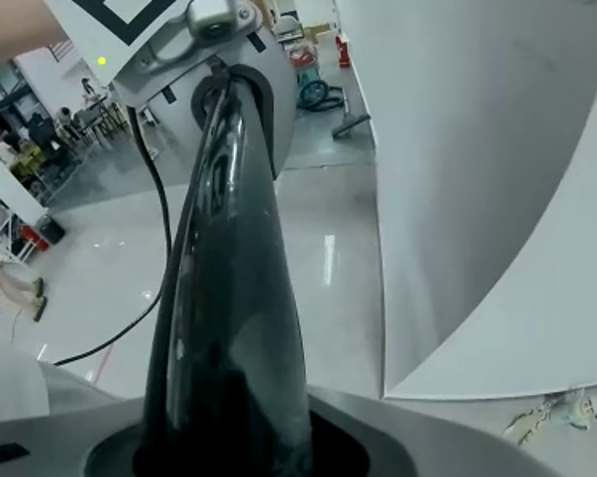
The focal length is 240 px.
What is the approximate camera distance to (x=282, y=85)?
0.165 meters

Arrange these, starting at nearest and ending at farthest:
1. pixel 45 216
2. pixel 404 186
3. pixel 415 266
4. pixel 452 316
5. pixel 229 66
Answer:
1. pixel 229 66
2. pixel 452 316
3. pixel 415 266
4. pixel 404 186
5. pixel 45 216

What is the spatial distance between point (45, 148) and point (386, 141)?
4.694m

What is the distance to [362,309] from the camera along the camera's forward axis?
40.98 inches

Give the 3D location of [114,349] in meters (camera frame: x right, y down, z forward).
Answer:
(-1.041, 0.632, 1.047)

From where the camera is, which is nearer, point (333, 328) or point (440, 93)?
point (440, 93)

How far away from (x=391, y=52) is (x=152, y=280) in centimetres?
165.5

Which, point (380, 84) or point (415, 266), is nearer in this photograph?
point (415, 266)

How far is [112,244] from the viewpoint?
68.12 inches

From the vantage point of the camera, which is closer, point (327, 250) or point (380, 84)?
point (380, 84)

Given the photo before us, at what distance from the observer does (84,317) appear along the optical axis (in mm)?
1237

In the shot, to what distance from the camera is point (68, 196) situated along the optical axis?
2.161 meters

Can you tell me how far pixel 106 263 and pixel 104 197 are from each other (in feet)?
2.081

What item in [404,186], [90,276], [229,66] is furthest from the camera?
[90,276]

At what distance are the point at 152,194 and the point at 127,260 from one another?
1.788 feet

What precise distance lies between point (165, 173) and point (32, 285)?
6.590 ft

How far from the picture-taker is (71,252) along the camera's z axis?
71.87 inches

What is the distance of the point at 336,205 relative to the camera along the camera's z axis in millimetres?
1502

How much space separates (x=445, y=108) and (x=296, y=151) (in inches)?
47.81

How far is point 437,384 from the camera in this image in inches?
22.36

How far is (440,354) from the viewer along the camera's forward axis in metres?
0.385

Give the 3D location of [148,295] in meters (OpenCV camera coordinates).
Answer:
(-0.924, 0.344, 1.284)

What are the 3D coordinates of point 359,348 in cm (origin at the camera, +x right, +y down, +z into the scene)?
(25.8, 43.9, 92.9)
